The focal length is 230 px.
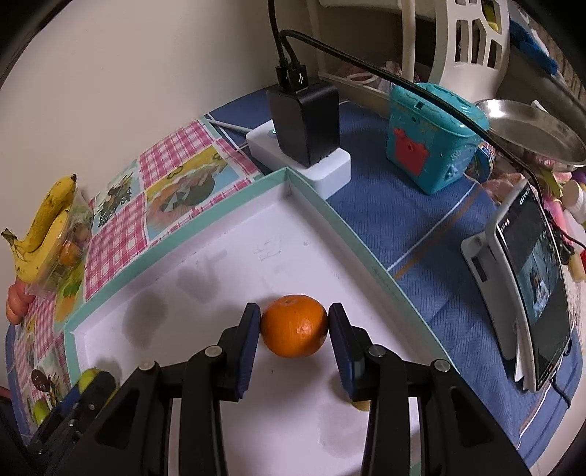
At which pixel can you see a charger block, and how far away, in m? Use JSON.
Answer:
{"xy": [304, 124], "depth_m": 0.136}

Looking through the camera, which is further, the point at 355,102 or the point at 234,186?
the point at 355,102

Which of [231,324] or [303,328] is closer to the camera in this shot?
[303,328]

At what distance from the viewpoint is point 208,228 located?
6.73 inches

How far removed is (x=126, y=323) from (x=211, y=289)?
0.10 metres

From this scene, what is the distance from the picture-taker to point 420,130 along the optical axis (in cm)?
13.9

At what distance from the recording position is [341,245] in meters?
0.15

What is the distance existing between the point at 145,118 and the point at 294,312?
0.40 m

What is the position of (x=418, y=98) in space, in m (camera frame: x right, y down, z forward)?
(0.099, -0.120, 0.125)

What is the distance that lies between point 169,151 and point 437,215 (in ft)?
1.20

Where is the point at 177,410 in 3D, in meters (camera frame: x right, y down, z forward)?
(-0.088, 0.121, 0.123)

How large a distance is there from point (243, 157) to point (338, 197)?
0.12m

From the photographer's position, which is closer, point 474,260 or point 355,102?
point 474,260

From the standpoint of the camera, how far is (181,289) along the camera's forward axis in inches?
6.55

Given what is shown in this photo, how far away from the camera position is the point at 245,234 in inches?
7.08

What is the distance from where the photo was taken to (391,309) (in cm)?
12.8

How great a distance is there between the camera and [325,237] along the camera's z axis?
0.17 meters

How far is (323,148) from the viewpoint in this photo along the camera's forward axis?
0.17 meters
